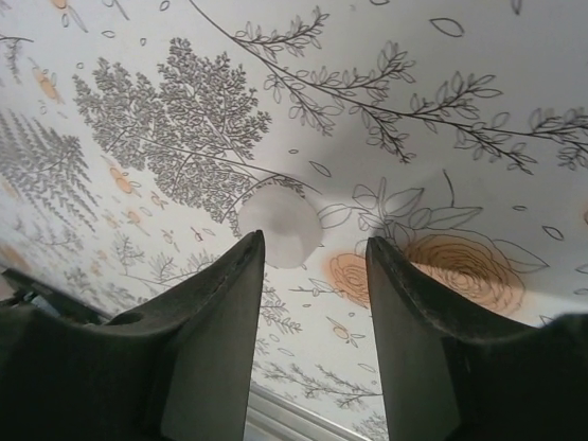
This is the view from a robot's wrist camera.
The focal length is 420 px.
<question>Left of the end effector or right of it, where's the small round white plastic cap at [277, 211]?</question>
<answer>Left, I think.</answer>
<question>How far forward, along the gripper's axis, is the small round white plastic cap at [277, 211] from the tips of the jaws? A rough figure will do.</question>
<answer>Close to 2 centimeters.</answer>
